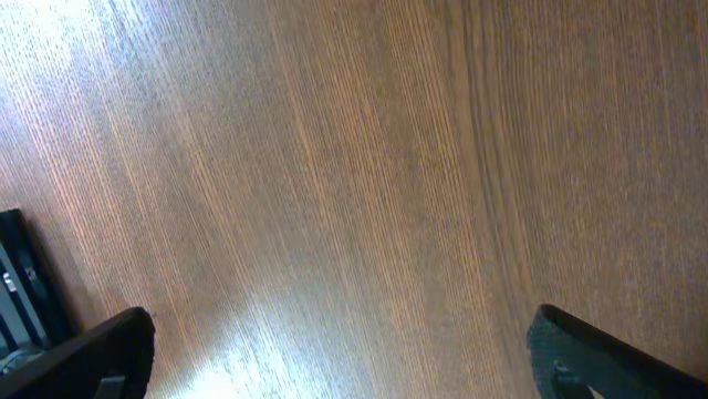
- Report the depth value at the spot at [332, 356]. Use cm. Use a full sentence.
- The spot at [332, 356] is at a depth of 27.2 cm.
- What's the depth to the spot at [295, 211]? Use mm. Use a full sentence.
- The range from the camera to the spot at [295, 211] is 250 mm.
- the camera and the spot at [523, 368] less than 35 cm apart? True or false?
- True
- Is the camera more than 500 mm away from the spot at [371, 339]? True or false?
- False
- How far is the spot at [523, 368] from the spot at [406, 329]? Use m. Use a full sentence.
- The segment joining the spot at [523, 368] and the spot at [406, 329] has a length of 0.093 m.
